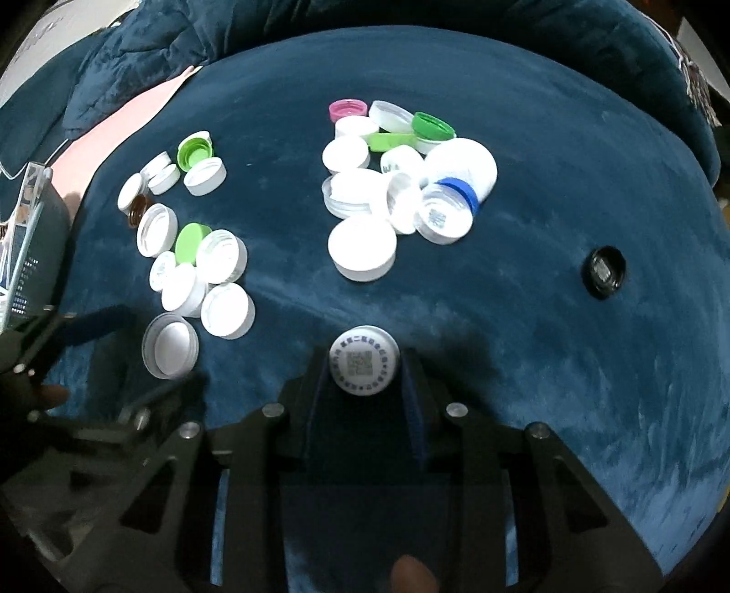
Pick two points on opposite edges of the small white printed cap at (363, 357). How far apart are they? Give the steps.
Real size: about 3.0 cm
Endpoints: (357, 326), (371, 395)
Size in the image = sqrt((371 - 357)^2 + (395 - 326)^2) = 70 px
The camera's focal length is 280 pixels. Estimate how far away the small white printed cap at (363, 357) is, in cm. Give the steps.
Distance = focal length * real size / size in the image = 280 * 3.0 / 70 = 12.0 cm
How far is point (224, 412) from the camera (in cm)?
12.6
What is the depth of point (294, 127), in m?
0.20
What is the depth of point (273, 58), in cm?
29.4
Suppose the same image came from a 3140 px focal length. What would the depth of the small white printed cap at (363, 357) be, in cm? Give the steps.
Distance = focal length * real size / size in the image = 3140 * 3.0 / 70 = 134.6 cm
